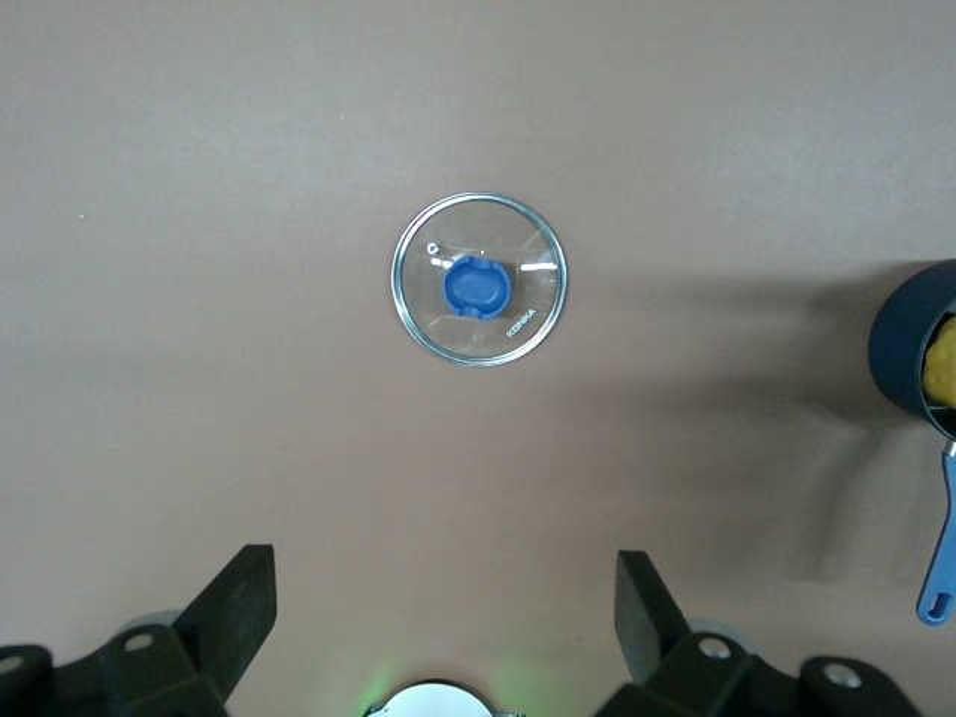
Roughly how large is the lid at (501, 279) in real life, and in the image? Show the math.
Actual size ≈ 17.1 cm
Edge pixels: (392, 279), (565, 279)
Size in the image = 565 - 392 = 173 px
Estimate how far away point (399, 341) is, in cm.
59.3
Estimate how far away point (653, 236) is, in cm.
55.7
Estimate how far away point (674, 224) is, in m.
0.553
